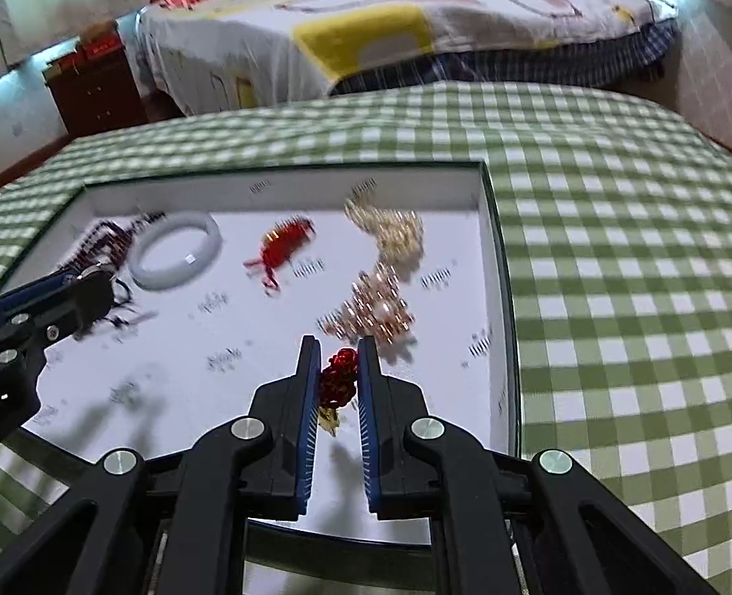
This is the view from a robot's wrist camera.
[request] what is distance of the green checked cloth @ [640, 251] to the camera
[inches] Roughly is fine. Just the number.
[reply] 9
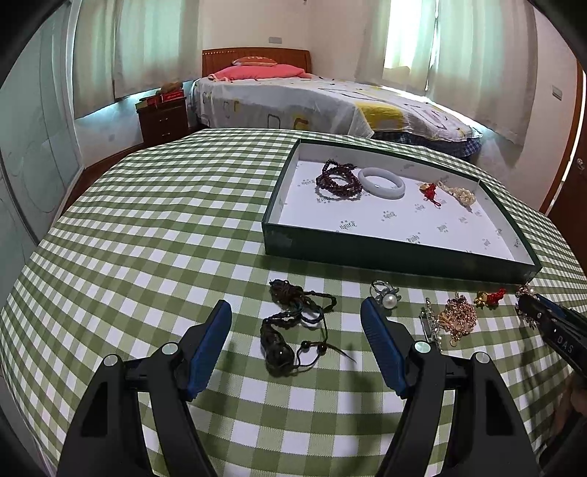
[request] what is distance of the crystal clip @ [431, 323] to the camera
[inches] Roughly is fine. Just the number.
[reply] 5
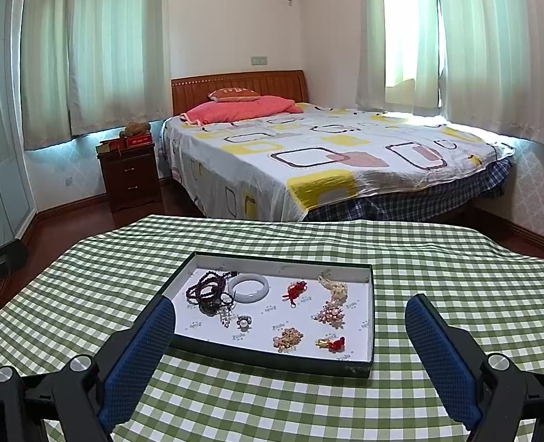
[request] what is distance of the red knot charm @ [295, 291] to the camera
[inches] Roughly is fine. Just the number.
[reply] 20
